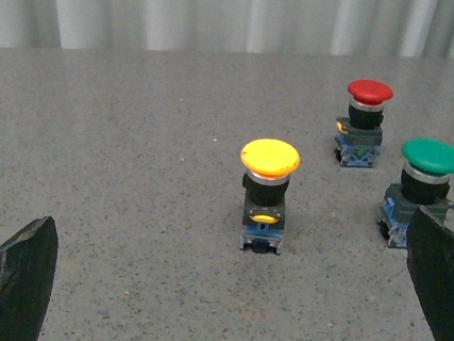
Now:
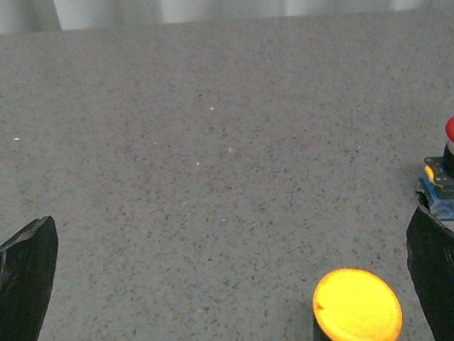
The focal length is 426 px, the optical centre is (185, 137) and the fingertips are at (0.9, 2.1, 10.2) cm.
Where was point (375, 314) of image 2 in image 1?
[282, 156]
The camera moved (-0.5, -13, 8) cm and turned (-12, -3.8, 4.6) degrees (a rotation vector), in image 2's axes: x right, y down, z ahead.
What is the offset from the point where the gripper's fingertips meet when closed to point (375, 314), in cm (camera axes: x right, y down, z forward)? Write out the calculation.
Match in image 1: (282, 156)
Lens distortion: small
Corrected for the turn = (282, 156) rotated by (12, 3.8, -4.6) degrees = (312, 56)
Parallax in y = 56 - 314 = -258 px
Pixels from centre = 56 - 137 = -81 px
Depth = (focal length * move down - pixels from centre * move ahead) / parallax = (426 * (-13) - (-81) * 8) / (-258) = (-5538 - (-648)) / (-258) = -4890 / (-258) = 19.0 cm
Right of the camera ~ 8.6 cm
Down from the camera ~ 8.0 cm
Offset = (right, down, depth) - fingertips = (8.6, 8.0, 19.0) - (0.9, 2.1, 10.2) = (7.7, 5.9, 8.8) cm
Between the fingers? no
